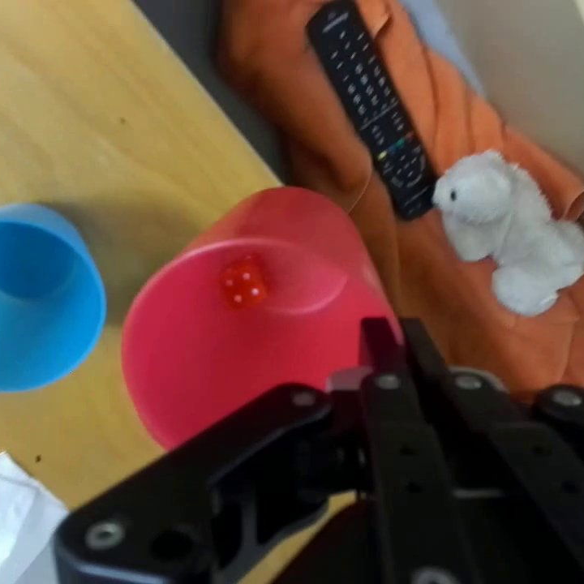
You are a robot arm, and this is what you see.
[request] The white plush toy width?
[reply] ~8.6cm
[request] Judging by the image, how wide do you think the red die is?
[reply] ~1.7cm
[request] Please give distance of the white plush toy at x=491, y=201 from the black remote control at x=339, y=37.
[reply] ~20.1cm
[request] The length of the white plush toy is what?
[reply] ~15.6cm
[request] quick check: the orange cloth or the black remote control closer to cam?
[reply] the black remote control
